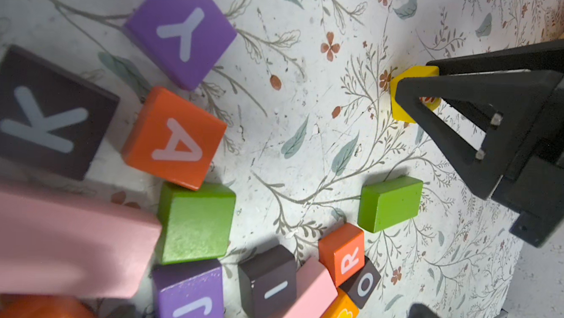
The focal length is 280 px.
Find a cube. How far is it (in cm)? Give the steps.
Pixel: (175, 136)
Opposite edges: (157, 176), (192, 104)
Span in pixels = sqrt((192 - 157)**2 + (176 - 104)**2) = 80 px
Real span ~ 2.9 cm
Depth = focal length * real span / span in pixels = 280 * 2.9 / 80 = 10.2 cm
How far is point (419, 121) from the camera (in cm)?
17.7
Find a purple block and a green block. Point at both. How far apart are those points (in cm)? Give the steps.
Purple block: pixel (177, 26), depth ~ 10.0 cm
Green block: pixel (194, 214), depth ~ 11.9 cm
Gap in the image plane ~ 6.5 cm
Depth gap = 11.9 - 10.0 = 1.9 cm
Total distance = sqrt(gap in the image plane**2 + depth gap**2) = sqrt(6.5**2 + 1.9**2) = 6.8 cm
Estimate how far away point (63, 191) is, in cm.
10.3
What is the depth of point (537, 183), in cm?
12.5
